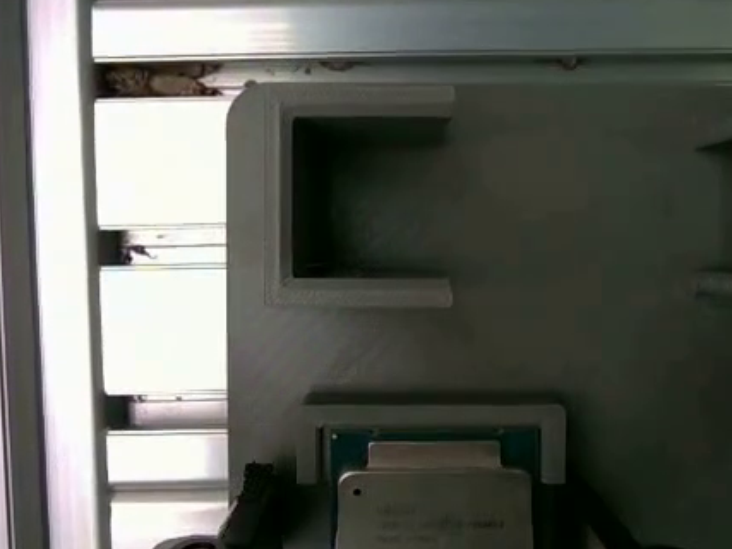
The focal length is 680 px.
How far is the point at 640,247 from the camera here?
0.508 feet

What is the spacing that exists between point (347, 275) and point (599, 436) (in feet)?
0.229

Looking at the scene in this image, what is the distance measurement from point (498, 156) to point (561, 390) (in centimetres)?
5.6

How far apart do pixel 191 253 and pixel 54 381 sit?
46mm

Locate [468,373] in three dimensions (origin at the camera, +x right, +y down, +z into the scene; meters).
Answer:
(0.024, 0.023, 0.158)

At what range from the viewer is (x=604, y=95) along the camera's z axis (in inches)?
6.04

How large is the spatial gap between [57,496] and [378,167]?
112 mm

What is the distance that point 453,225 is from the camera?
0.156 m

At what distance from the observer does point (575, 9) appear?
159 mm

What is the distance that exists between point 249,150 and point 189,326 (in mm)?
45

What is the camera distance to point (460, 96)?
0.508 feet

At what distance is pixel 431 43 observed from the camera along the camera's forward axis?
0.160 metres

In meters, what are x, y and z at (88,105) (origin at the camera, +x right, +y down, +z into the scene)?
(-0.066, -0.040, 0.162)

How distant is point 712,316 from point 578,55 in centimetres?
6.9

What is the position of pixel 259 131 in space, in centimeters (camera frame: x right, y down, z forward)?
(-2.4, -3.2, 15.4)

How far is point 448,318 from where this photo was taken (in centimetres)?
15.7

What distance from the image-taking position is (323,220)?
0.506 feet

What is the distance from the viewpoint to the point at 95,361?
0.166 m
